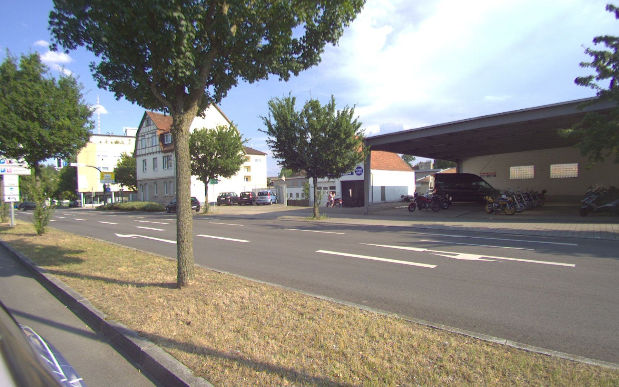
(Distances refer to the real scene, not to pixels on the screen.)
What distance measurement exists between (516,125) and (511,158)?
612 inches

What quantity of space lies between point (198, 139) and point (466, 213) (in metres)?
20.6

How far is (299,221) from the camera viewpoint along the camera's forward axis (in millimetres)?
18495

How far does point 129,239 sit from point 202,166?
1535cm

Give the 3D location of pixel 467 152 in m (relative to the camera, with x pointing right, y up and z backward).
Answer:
(14.02, 3.39, -27.70)

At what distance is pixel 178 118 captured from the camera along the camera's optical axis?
4.25 m

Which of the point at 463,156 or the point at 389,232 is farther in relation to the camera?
the point at 463,156

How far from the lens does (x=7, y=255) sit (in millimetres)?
8678

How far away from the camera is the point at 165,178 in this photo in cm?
3780

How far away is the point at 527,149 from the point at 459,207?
8801 mm

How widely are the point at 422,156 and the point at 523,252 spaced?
824 inches

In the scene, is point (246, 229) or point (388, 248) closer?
point (388, 248)

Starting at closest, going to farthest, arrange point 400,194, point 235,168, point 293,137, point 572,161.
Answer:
point 293,137 < point 235,168 < point 572,161 < point 400,194

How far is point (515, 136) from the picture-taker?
22.1 m

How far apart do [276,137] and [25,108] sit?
11856mm

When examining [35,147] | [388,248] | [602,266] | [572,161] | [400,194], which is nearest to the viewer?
[602,266]

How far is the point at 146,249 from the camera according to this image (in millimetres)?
9228

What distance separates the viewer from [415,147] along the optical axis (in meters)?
22.6

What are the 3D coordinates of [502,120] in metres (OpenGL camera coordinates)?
(9.68, 3.43, -15.76)

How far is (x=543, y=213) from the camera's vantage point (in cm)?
1777

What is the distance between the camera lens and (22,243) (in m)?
10.1

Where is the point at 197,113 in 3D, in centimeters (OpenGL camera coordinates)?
(-149, 106, -445)
